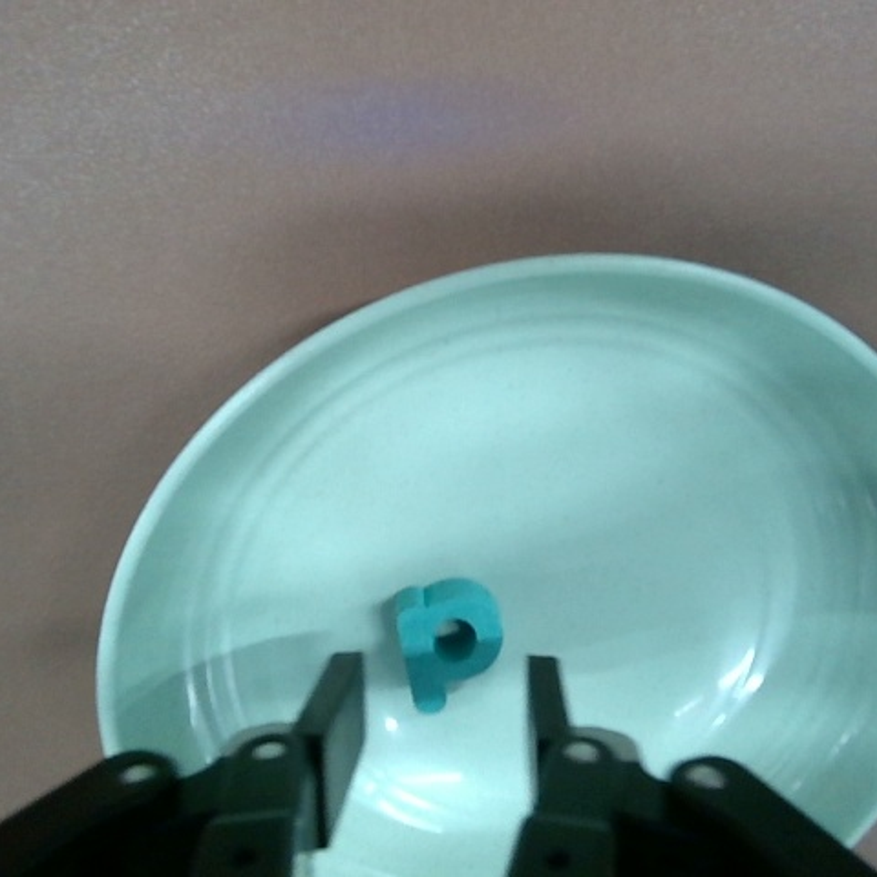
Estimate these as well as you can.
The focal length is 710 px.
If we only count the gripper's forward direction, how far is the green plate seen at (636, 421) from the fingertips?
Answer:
0.5 cm in the pointing direction.
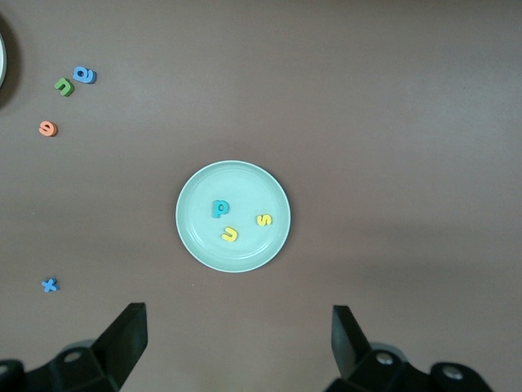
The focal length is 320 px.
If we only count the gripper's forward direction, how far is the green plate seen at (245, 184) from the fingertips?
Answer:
39.8 cm in the pointing direction.
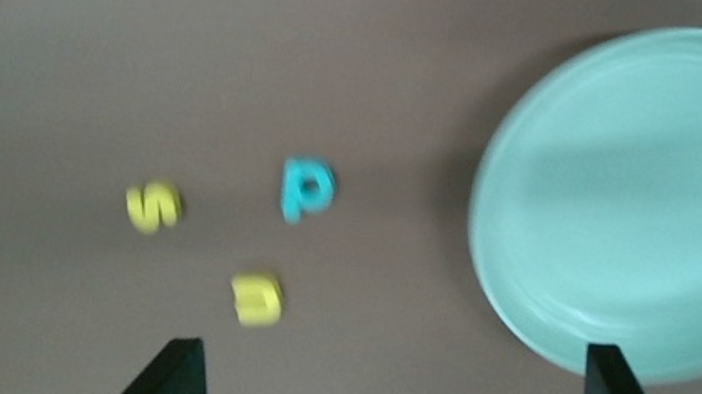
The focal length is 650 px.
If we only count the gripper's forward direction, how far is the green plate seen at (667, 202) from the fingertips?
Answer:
18.3 cm in the pointing direction.
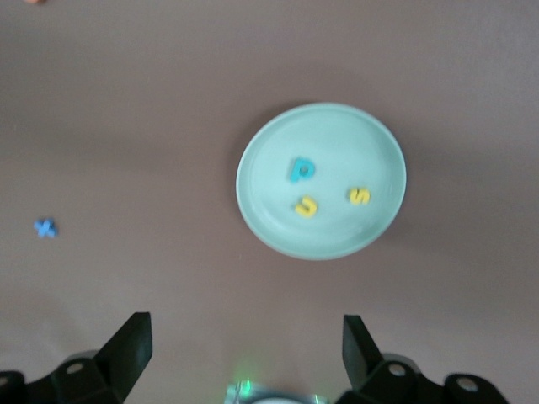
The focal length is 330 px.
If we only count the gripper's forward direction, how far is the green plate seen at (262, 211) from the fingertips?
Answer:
26.0 cm in the pointing direction.
